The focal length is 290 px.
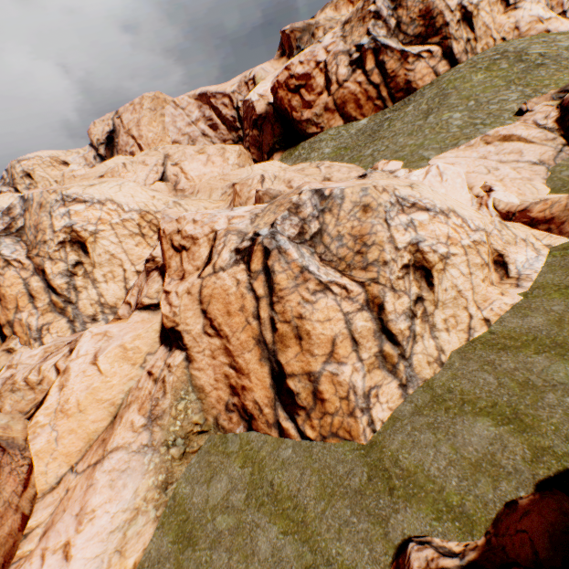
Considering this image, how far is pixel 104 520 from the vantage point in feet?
33.3

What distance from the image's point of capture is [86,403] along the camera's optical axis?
44.7 ft

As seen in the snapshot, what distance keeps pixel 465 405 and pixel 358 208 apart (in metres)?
7.64

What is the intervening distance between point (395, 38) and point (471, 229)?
43.8 meters

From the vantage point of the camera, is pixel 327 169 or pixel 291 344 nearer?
pixel 291 344

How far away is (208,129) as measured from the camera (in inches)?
2759

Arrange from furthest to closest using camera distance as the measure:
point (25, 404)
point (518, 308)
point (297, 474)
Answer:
point (25, 404), point (518, 308), point (297, 474)

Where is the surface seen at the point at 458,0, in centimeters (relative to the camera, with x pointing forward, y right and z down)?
(3813, 2254, -3685)

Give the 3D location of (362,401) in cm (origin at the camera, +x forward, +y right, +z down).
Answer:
(989, 264, 398)

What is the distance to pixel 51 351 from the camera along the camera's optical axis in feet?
57.3

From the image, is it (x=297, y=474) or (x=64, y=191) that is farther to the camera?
(x=64, y=191)

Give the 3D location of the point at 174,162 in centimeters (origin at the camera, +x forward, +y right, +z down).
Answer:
(4216, -1571, -1754)

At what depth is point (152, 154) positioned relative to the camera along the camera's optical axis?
43.6 m

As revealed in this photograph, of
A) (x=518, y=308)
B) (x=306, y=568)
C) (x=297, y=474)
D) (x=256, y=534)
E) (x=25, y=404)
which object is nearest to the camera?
(x=306, y=568)

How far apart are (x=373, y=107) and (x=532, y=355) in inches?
1748

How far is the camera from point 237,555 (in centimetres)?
857

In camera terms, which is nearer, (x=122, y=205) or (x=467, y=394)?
(x=467, y=394)

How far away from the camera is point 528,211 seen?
14780 millimetres

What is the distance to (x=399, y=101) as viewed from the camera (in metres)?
41.9

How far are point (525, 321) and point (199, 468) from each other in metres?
13.7

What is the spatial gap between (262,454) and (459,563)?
677cm

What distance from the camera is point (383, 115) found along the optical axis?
135ft

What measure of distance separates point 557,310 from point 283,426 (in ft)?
35.6
